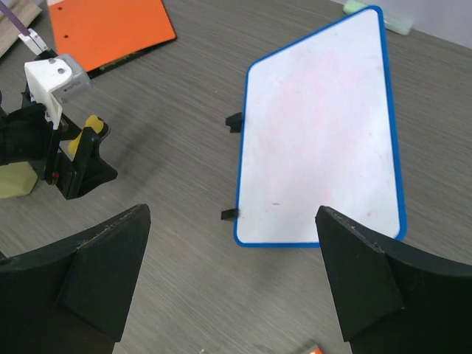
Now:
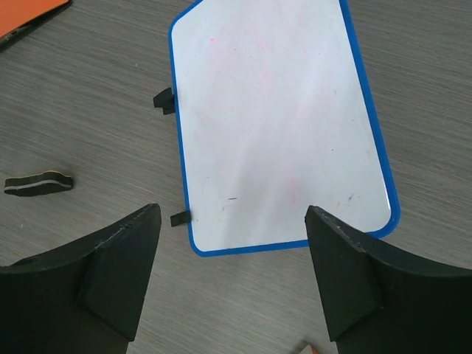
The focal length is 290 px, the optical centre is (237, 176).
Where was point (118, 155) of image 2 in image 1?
[188, 157]
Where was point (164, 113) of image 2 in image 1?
[231, 131]
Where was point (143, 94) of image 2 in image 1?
[217, 115]
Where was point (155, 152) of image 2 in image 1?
[218, 160]
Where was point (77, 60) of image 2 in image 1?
[171, 81]
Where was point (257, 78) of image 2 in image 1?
[311, 115]
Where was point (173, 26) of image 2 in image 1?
[251, 67]
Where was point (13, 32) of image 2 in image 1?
[130, 55]
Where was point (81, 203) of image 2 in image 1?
[151, 189]
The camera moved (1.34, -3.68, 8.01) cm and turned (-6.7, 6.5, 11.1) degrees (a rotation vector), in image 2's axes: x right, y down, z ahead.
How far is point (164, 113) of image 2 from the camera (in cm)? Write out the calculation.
Match in image 1: (231, 131)
Lens distortion: small
Corrected for the turn = (231, 131) rotated by (6.7, -6.5, -11.1) degrees = (185, 100)
Shift in x = 185 - 164 = 21 px
Pixels from centre = 185 - 237 = -52 px
Depth = (focal length * move right - pixels from centre * move ahead) / shift = (290 * 1.34 - (-52) * 8.01) / 21 = (388.6 - (-416.52)) / 21 = 805.12 / 21 = 38.3 cm
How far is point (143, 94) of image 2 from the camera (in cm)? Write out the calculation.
Match in image 1: (217, 115)
Lens distortion: small
Corrected for the turn = (217, 115) rotated by (6.7, -6.5, -11.1) degrees = (167, 86)
Shift in x = 167 - 143 = 24 px
Pixels from centre = 167 - 237 = -70 px
Depth = (focal length * move right - pixels from centre * move ahead) / shift = (290 * 1.34 - (-70) * 8.01) / 24 = (388.6 - (-560.7)) / 24 = 949.3 / 24 = 39.6 cm
